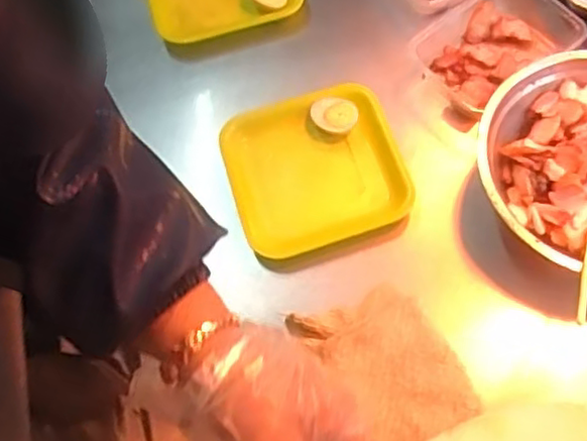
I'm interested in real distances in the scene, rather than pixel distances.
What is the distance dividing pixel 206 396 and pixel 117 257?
0.084 m

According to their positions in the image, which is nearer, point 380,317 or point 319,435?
point 319,435

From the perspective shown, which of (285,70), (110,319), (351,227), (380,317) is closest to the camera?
(110,319)

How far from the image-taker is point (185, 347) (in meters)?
0.372

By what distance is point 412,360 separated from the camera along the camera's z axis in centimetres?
52.7

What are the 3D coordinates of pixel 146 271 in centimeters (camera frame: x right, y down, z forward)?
(-7.1, 2.5, 35.5)

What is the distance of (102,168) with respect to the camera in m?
0.354

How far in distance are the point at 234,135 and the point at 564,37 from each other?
350mm

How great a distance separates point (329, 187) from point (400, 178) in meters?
0.070

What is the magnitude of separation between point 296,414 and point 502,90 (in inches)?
14.81

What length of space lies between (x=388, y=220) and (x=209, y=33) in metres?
0.300

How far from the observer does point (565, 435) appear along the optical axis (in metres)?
0.467

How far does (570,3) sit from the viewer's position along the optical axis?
0.659 m

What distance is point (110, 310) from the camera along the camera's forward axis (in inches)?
13.91

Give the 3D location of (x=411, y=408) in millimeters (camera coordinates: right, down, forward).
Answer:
(91, 143, 515)

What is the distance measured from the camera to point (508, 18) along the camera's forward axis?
688 millimetres

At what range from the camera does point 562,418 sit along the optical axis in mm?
474

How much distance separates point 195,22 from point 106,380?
45.3 cm

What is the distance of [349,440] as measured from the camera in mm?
371

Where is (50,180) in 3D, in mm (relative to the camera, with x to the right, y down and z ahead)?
(-115, -21, 347)

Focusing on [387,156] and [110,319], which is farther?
[387,156]

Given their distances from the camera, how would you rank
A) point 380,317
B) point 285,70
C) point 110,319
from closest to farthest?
point 110,319, point 380,317, point 285,70
